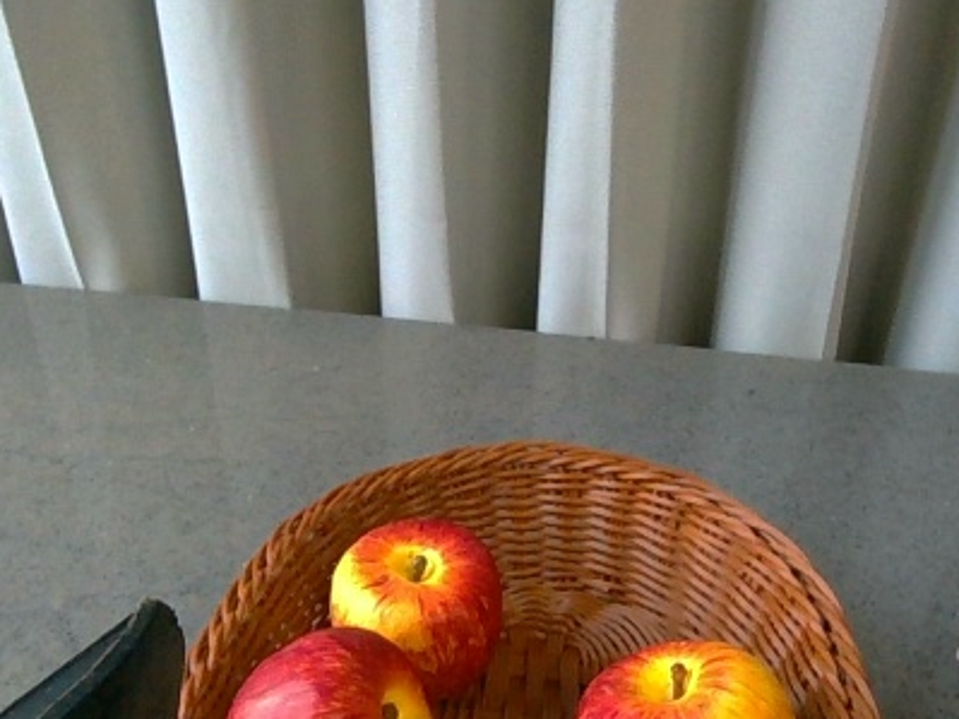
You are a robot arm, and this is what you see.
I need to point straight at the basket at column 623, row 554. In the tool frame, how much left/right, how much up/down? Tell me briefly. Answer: Go 6.1 centimeters right and 20.2 centimeters down.
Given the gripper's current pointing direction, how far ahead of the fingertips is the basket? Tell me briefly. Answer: Approx. 27.8 centimeters.
